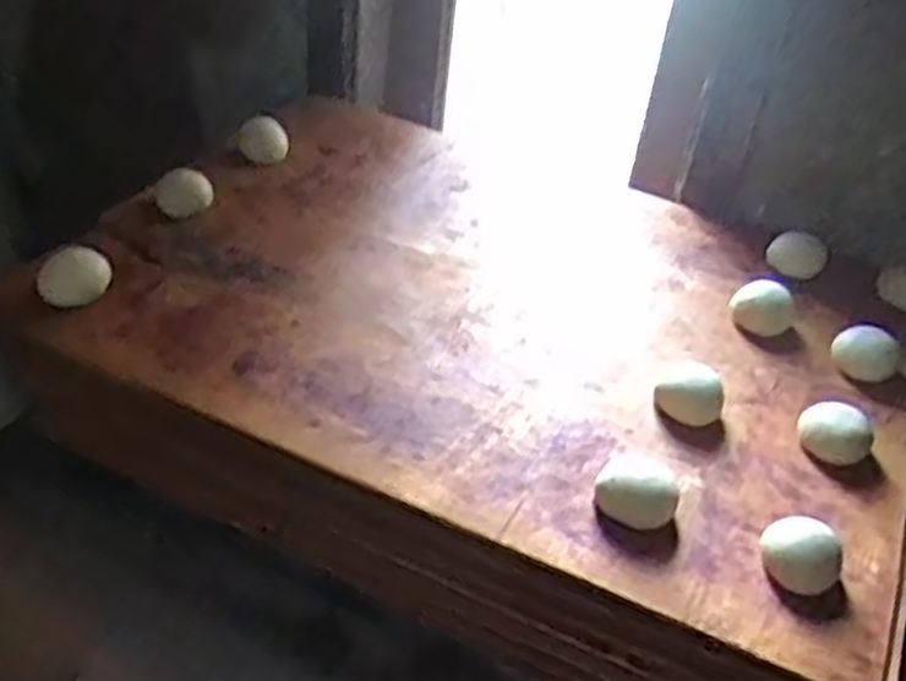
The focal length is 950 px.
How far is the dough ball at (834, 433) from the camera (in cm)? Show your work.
Edge pixels: (797, 432), (873, 432)
Actual span ≈ 4.8 cm
Apparent span = 873 - 797 = 76 px
Distance = focal length × actual span / apparent span = 950 × 4.8 / 76 = 60.0 cm
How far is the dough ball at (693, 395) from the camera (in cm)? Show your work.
Edge pixels: (653, 395), (724, 395)
Actual span ≈ 4.5 cm
Apparent span = 724 - 653 = 71 px
Distance = focal length × actual span / apparent span = 950 × 4.5 / 71 = 60.2 cm
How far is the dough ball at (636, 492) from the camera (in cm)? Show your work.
Edge pixels: (594, 492), (680, 492)
Actual span ≈ 4.9 cm
Apparent span = 680 - 594 = 86 px
Distance = focal length × actual span / apparent span = 950 × 4.9 / 86 = 54.1 cm
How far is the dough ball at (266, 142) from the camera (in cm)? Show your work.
Edge pixels: (236, 139), (289, 139)
Actual span ≈ 4.5 cm
Apparent span = 289 - 236 = 53 px
Distance = focal length × actual span / apparent span = 950 × 4.5 / 53 = 80.7 cm
